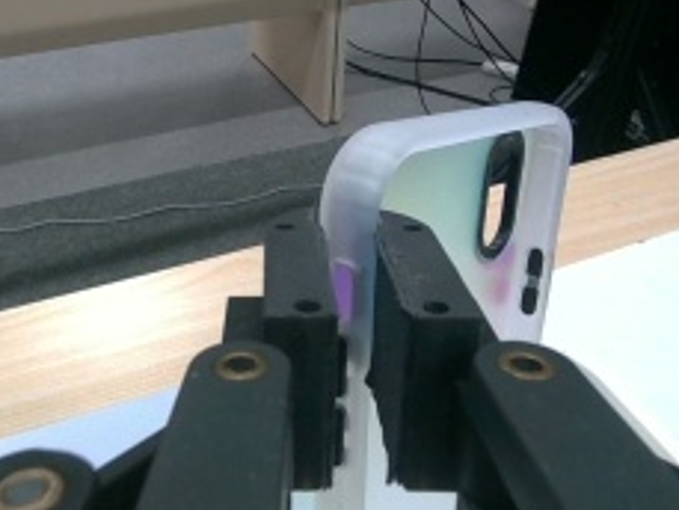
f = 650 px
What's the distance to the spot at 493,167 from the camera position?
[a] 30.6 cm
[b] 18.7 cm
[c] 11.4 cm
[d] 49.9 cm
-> b
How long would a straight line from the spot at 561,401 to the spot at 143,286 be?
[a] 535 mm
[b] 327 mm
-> b
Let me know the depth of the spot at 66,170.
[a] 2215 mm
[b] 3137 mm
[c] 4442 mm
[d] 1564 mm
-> d
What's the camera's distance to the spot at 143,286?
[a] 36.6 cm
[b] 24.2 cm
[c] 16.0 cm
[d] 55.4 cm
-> a
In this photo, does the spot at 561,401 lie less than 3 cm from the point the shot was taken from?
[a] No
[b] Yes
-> a
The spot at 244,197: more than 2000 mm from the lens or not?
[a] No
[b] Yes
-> a
